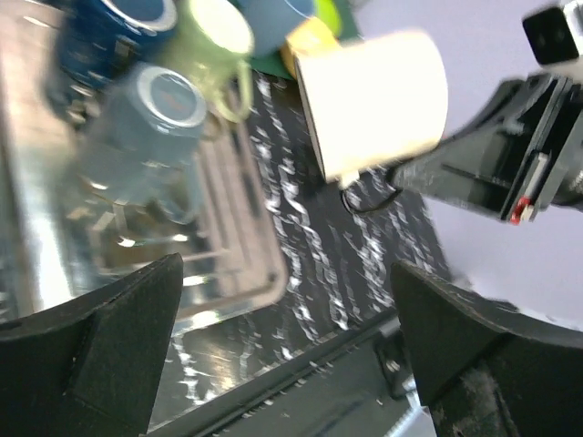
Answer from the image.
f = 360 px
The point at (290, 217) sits 46.6 centimetres from the camera.
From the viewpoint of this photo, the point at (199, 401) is 31.2 centimetres away.
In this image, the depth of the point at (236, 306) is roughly 36.2 centimetres.
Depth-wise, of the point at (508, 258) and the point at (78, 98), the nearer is the point at (78, 98).
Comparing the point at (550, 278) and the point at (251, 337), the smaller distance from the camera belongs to the point at (251, 337).
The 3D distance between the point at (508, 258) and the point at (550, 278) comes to 7.9 centimetres.
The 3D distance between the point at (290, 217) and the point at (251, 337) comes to 16.4 centimetres.
